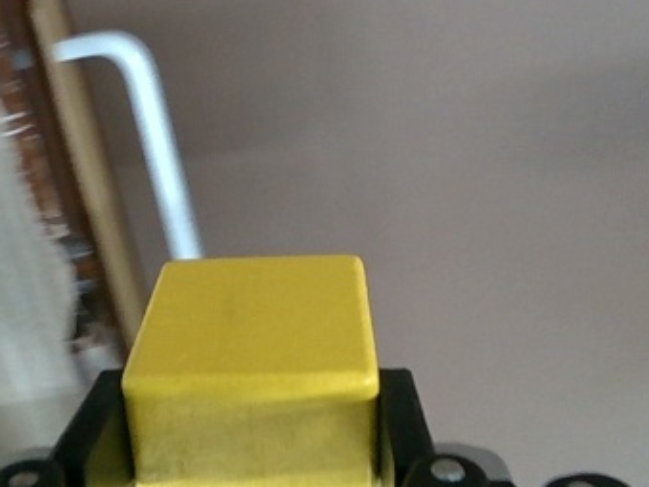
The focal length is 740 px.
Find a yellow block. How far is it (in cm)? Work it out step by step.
Position in the image: (253, 371)
Edges: (129, 416), (374, 412)
Span in pixels = sqrt((374 - 129)**2 + (416 - 412)**2) = 245 px
Real span ~ 4.5 cm
Depth = focal length * real span / span in pixels = 740 * 4.5 / 245 = 13.6 cm
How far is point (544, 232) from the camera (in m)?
0.45
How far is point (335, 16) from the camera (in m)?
0.41
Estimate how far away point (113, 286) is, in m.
0.28
